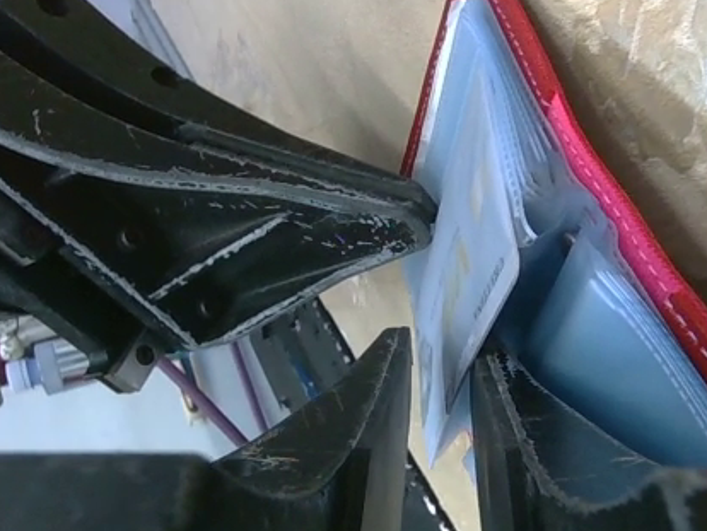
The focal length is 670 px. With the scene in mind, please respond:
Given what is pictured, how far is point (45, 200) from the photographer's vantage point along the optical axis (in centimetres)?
17.6

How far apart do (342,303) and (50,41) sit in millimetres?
162

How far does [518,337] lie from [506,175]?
0.106 ft

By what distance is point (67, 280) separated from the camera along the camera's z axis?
200 mm

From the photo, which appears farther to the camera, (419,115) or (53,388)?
(53,388)

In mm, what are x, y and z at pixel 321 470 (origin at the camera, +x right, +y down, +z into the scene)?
(-3, 22, 73)

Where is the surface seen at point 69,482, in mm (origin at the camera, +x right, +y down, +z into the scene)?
(-14, 11, 35)

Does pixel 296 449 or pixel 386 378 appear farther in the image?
pixel 386 378

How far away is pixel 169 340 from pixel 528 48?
0.134 metres

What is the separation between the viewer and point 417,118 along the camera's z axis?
0.185 meters

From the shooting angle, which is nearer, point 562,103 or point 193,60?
point 562,103

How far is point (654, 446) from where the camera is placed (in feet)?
0.332

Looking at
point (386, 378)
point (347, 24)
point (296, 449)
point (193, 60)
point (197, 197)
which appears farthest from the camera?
point (193, 60)

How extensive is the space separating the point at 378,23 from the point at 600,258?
5.07 inches

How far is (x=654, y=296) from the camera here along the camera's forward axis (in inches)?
3.87

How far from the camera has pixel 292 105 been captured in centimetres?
30.1

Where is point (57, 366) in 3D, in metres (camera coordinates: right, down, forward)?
(-0.300, 0.103, 0.728)

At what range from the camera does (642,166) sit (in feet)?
0.393

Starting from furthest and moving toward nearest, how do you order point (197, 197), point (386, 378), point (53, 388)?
point (53, 388) > point (197, 197) > point (386, 378)

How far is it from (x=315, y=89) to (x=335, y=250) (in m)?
0.113

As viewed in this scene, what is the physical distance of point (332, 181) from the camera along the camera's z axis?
0.170m

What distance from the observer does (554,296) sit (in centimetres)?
11.8

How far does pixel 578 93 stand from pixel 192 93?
10.2 centimetres
